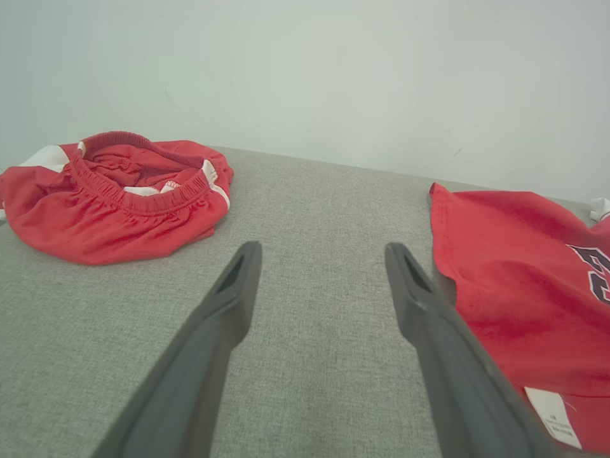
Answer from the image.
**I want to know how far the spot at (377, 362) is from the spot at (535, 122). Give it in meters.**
0.619 m

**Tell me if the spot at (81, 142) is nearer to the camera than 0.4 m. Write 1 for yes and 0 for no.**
1

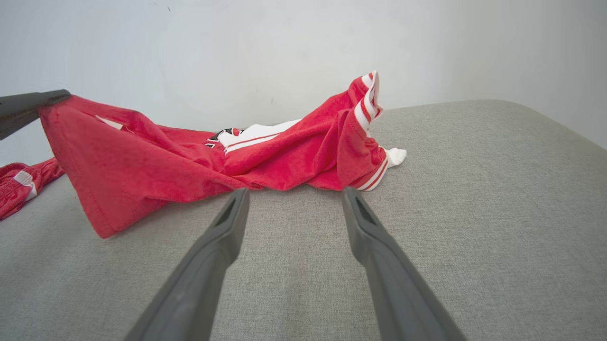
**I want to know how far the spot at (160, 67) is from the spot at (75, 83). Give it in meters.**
0.271 m

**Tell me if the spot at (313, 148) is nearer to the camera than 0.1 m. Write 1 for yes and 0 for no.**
0

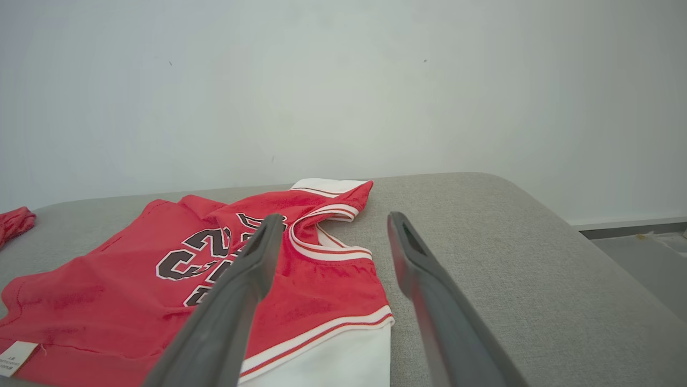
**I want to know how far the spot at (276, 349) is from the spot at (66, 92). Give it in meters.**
0.814 m

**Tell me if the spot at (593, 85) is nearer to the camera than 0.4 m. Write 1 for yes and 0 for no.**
0

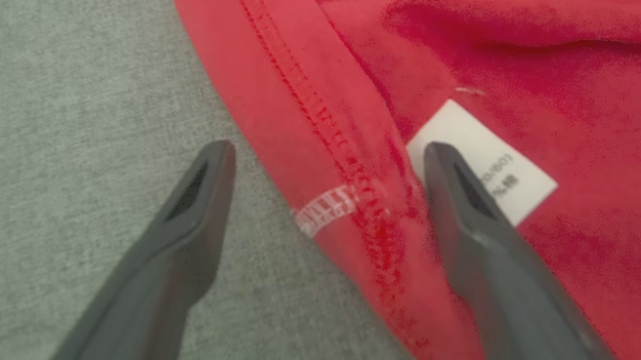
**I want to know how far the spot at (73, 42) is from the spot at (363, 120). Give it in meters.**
0.091 m

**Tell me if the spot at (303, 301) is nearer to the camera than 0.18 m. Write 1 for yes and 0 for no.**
1

